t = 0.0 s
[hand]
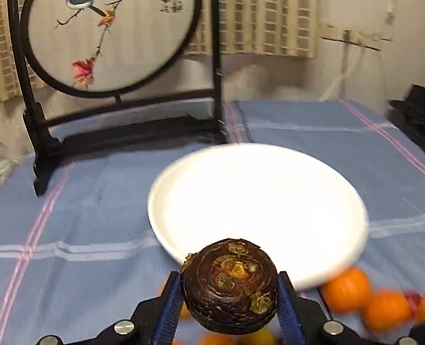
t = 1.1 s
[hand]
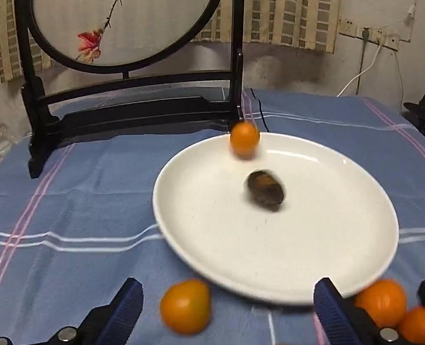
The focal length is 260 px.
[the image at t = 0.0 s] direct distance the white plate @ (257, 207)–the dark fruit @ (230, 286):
9 inches.
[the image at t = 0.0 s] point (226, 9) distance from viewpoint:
33 inches.
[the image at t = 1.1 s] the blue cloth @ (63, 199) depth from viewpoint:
12 inches.
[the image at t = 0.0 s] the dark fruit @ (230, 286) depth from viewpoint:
4 inches.
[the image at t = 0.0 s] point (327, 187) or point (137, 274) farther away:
Point (327, 187).
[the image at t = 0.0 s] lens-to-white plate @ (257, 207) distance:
13 inches.
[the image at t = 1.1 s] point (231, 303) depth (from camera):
7 inches.
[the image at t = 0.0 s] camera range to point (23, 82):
14 inches.
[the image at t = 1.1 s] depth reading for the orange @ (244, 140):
13 inches.
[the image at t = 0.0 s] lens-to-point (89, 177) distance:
16 inches.
